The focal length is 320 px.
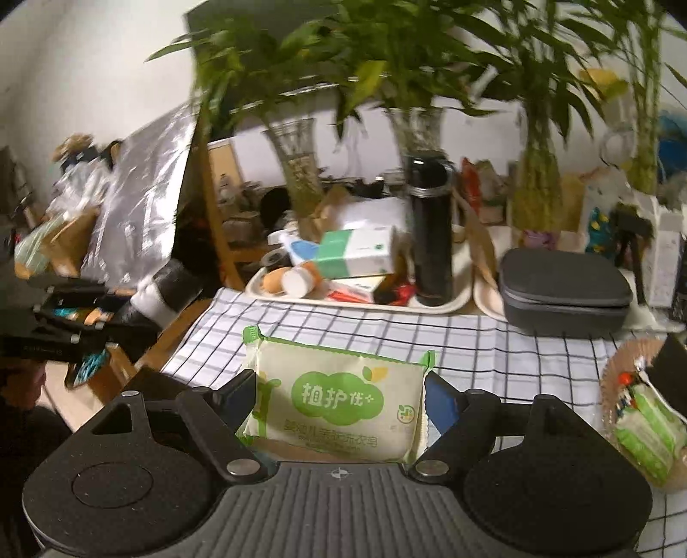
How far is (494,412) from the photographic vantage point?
7.6cm

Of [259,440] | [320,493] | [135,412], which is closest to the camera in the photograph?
[320,493]

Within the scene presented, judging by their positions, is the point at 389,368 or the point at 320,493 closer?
the point at 320,493

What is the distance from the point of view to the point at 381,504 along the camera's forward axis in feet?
0.155

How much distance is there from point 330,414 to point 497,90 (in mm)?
512

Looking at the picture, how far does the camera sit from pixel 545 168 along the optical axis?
44.4cm

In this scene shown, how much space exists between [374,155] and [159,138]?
0.728 metres

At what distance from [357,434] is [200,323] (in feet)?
1.827

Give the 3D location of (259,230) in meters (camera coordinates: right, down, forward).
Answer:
(-0.274, -0.234, 1.069)

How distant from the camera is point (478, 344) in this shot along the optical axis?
0.422m

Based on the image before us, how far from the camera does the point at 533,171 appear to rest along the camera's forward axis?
1.507 feet

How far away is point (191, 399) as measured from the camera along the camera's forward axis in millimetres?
84

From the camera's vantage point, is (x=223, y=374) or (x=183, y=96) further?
(x=183, y=96)

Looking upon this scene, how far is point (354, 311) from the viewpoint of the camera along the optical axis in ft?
1.772

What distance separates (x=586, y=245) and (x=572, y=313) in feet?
0.753

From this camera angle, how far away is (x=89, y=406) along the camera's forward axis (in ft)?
2.655

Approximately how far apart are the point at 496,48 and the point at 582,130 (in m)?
0.571

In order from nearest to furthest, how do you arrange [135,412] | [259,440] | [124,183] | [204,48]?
[135,412], [259,440], [204,48], [124,183]

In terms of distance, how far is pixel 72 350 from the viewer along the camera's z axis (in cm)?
15.9

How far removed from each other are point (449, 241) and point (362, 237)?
0.158 metres

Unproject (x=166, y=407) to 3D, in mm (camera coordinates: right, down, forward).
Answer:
(-49, 31, 79)

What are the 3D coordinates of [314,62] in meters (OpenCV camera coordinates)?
(-0.044, -0.416, 0.456)

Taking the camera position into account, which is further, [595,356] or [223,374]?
[223,374]
